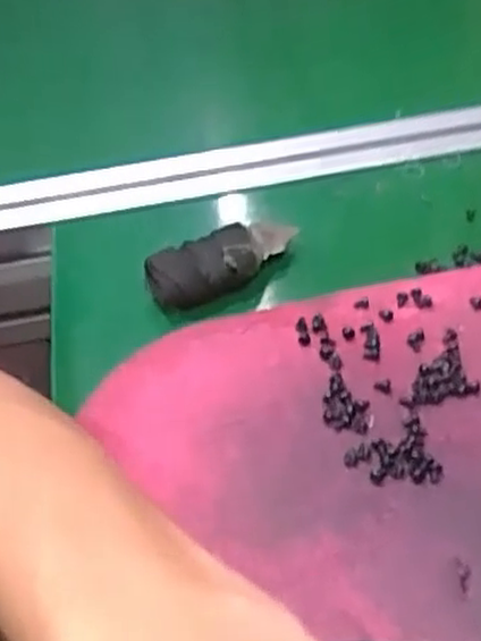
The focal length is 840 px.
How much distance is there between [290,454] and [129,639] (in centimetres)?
14.4

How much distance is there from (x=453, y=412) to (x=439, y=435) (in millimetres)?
12

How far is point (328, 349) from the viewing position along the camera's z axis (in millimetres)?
342

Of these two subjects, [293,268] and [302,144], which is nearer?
[293,268]

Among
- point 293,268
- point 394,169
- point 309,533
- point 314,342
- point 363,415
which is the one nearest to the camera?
point 309,533

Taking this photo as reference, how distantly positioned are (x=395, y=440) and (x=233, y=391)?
0.06 m

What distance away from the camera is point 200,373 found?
33.1 cm

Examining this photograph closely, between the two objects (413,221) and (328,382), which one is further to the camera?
(413,221)

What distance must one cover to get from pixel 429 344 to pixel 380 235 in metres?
0.09

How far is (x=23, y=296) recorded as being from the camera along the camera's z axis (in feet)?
1.55

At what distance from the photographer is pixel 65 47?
3.678 ft

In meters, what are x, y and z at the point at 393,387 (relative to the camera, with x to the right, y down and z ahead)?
(0.059, 0.026, 0.324)

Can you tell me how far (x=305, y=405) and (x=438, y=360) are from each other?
2.25 inches

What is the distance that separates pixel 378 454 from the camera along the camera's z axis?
0.986ft

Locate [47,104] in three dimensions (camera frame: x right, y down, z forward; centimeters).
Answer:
(-28.4, -31.4, 124.3)

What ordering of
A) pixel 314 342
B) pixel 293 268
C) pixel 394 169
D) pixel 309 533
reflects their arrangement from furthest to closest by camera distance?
pixel 394 169 > pixel 293 268 > pixel 314 342 > pixel 309 533

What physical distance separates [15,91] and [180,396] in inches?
40.20

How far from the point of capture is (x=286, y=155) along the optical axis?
1.553ft

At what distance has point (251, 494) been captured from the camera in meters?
0.29

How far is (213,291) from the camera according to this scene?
0.38 metres

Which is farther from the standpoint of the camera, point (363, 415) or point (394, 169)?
point (394, 169)

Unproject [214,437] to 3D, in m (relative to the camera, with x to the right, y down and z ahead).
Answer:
(-0.009, 0.043, 0.305)

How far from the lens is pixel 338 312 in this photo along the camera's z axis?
1.171ft
